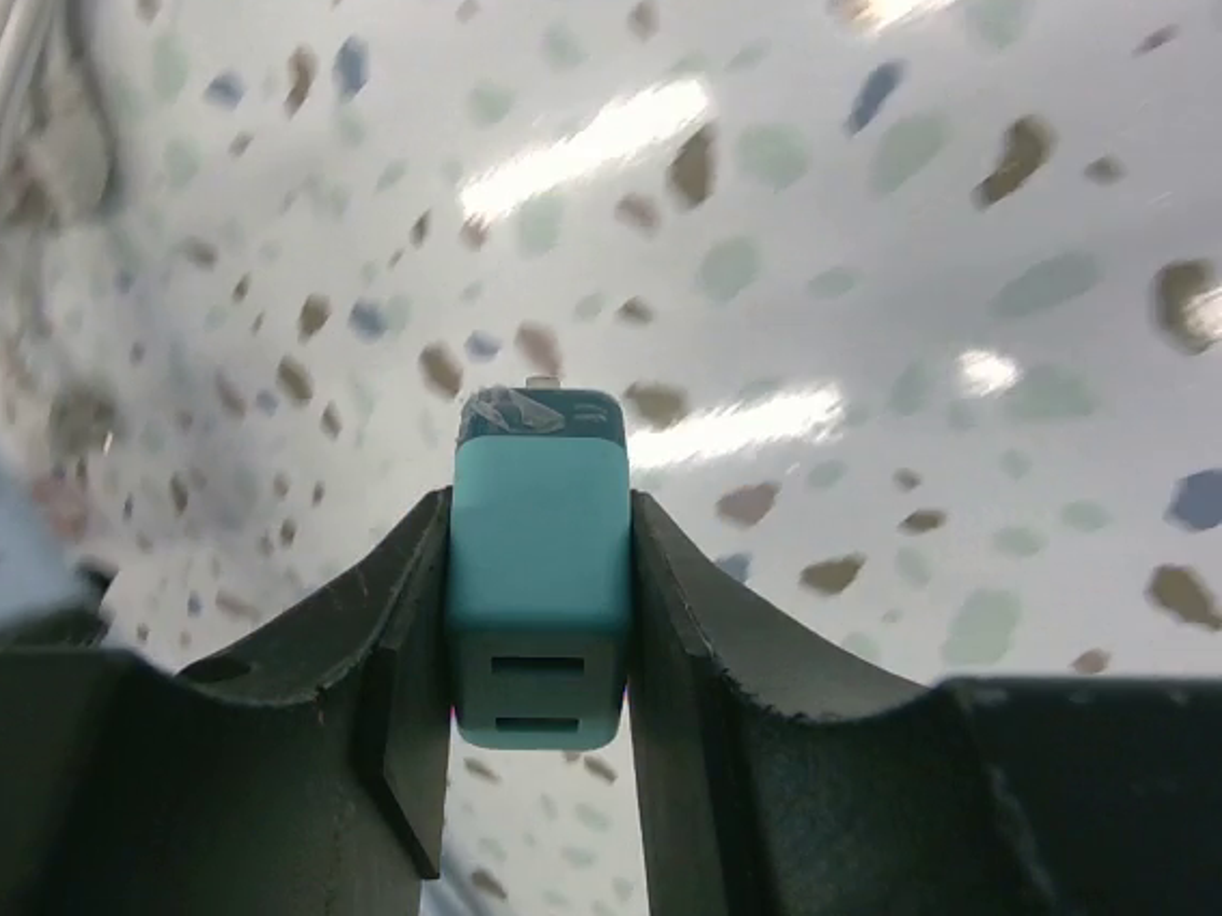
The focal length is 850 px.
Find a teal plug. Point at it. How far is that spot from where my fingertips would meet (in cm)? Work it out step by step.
Where the fingertips would meet: pixel (541, 514), depth ≈ 14.9 cm
Teal plug: pixel (537, 593), depth ≈ 11.5 cm
Forward = object depth − fingertip depth = 11.5 − 14.9 = -3.4 cm
Right of the fingertips ≈ 0.0 cm
Down from the fingertips ≈ 0.7 cm
Total distance = √(forward² + right² + down²) = √((-3.4)² + 0.0² + 0.7²) = 3.5 cm
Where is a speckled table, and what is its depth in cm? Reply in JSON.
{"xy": [878, 205], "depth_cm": 20.0}
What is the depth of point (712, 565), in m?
0.108
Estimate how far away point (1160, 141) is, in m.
0.170
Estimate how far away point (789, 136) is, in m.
0.204
